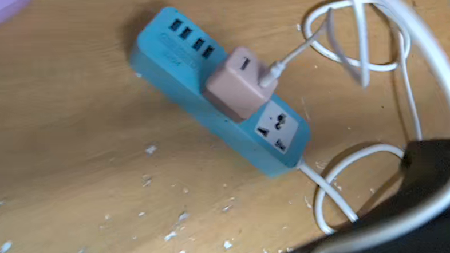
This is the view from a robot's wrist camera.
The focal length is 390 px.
How wide should I open the fingers to get around the peach cube-shaped plug adapter (centimetres)? No need to be exact.
Approx. 5 centimetres.
The peach cube-shaped plug adapter is how far from the camera (centimetres)? No need to be exact.
Approx. 28 centimetres.
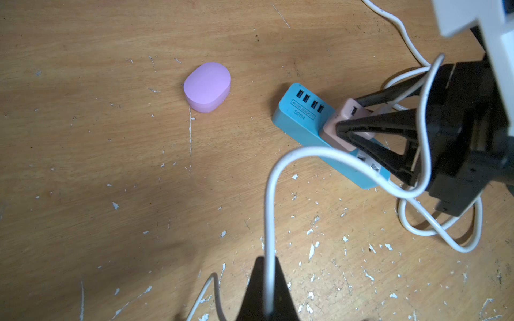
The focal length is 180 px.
How wide should I open the fingers to get around the lilac oval case (centimetres)? No need to be exact.
Approx. 6 centimetres.
The blue power strip is how far from the camera (centimetres)? No need to be exact.
Approx. 21 centimetres.
